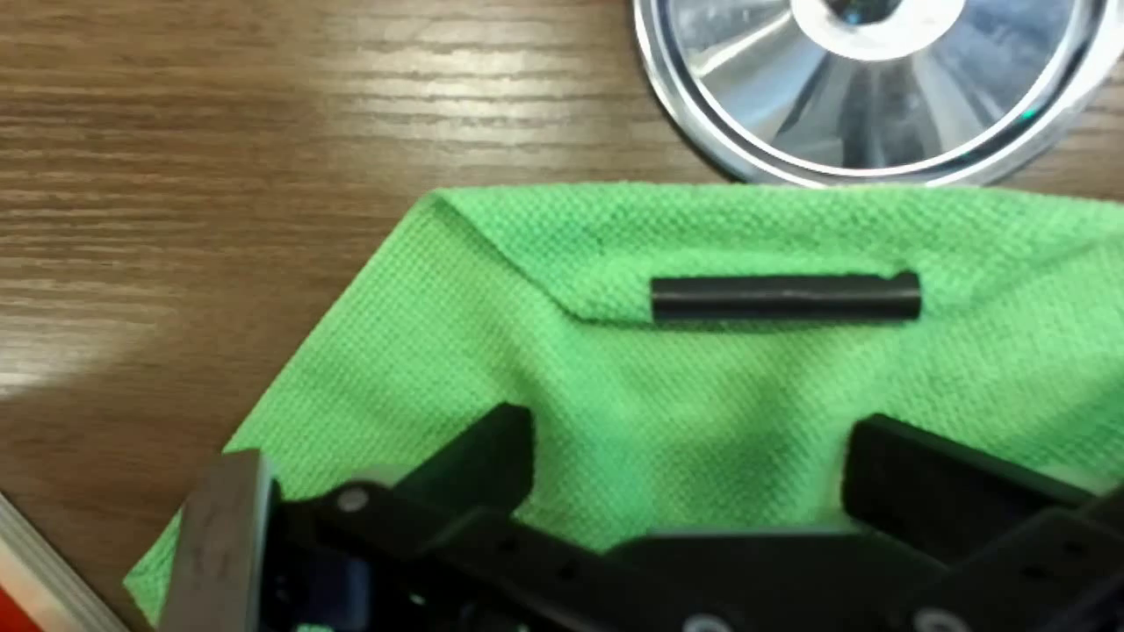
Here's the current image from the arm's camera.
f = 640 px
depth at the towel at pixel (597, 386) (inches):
6
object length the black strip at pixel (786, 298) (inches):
2
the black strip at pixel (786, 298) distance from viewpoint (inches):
6
